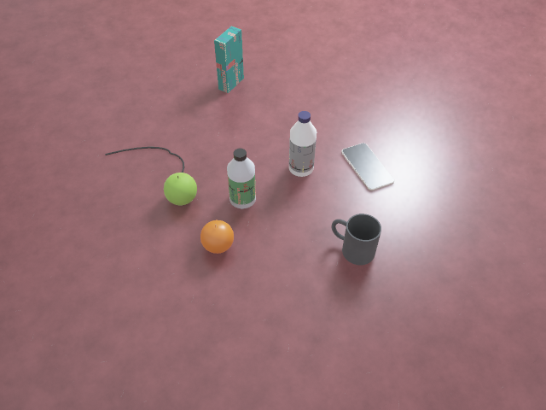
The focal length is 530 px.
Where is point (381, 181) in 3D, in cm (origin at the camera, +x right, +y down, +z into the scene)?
(27.9, -6.0, 135.7)

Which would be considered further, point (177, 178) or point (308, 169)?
point (308, 169)

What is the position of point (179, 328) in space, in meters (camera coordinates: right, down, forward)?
(-0.194, 0.256, 1.101)

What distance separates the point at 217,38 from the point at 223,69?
0.299ft

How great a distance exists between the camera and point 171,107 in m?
1.56

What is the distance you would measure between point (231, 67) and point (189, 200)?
48.2cm

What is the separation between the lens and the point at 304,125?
1.27m

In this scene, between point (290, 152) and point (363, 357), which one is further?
point (290, 152)

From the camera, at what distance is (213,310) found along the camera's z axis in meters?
1.13

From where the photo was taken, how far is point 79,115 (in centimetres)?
153.3

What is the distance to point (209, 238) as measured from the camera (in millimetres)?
1175

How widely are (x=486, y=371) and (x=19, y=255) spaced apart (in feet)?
3.41

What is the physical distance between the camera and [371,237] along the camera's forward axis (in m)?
1.22

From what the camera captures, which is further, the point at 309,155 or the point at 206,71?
the point at 206,71

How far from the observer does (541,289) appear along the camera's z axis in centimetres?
116.2

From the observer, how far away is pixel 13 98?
1582mm

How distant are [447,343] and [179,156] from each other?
80.7cm
